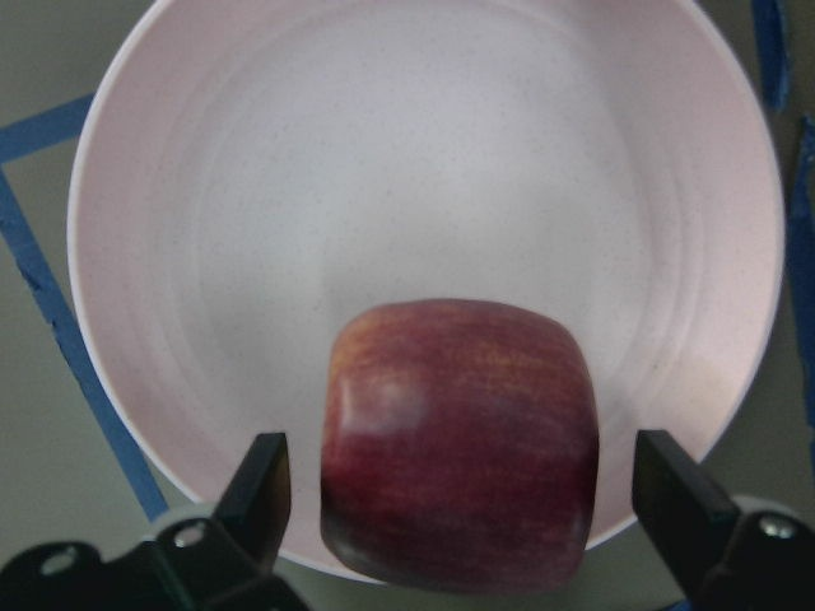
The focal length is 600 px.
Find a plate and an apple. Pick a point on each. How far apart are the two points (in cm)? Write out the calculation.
Plate: pixel (298, 164), depth ~ 17.6 cm
Apple: pixel (460, 474), depth ~ 12.4 cm
Offset in the image plane ~ 8.8 cm
Depth offset = 17.6 - 12.4 = 5.2 cm
Distance = sqrt(offset in the image plane**2 + depth offset**2) = sqrt(8.8**2 + 5.2**2) = 10.2 cm
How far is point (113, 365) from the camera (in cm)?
17.6
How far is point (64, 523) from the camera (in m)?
0.225
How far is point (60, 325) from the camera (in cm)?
20.1
